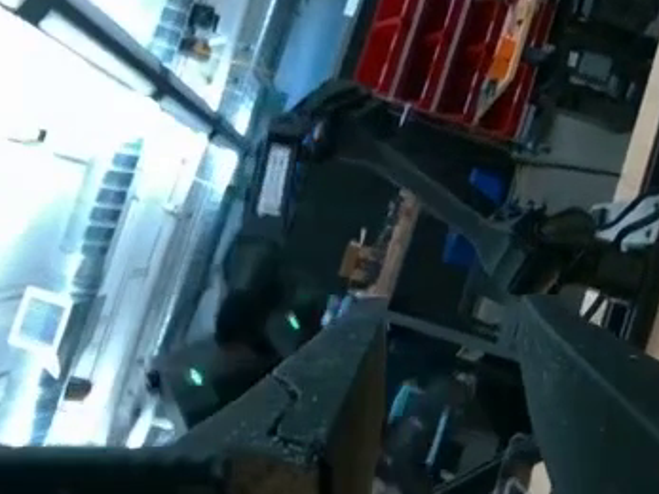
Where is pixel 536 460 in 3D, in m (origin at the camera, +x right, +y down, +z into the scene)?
(0.198, 0.204, 0.578)

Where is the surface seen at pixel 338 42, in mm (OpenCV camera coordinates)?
(83, -1654, 4902)

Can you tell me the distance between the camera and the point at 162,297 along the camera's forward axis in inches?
198.20

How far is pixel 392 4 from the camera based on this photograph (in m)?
4.553

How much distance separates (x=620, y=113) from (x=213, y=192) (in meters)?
3.329

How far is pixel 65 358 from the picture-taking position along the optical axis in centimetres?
434.6

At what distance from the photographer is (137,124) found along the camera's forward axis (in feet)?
14.441

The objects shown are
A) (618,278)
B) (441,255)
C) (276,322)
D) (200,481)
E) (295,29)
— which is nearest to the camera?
(200,481)

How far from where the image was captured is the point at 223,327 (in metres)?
0.492

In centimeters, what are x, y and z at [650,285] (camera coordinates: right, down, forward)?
(31.8, 3.9, 58.1)

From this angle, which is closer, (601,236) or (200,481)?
(200,481)

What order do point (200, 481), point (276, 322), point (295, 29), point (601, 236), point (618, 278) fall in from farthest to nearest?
point (295, 29) > point (601, 236) > point (618, 278) > point (276, 322) > point (200, 481)

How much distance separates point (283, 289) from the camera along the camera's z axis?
51.5 centimetres

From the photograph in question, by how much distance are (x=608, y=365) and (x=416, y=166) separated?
58.5 centimetres

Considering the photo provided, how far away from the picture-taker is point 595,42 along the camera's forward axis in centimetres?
268.9

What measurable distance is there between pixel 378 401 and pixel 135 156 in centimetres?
456.5

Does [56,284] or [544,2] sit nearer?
[544,2]

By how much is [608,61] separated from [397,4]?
2.249 m

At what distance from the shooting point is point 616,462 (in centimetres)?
6.8

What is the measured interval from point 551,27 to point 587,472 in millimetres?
3284

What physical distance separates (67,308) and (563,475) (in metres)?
4.400

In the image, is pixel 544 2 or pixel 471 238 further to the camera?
pixel 544 2

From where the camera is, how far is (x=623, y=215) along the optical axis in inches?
25.12
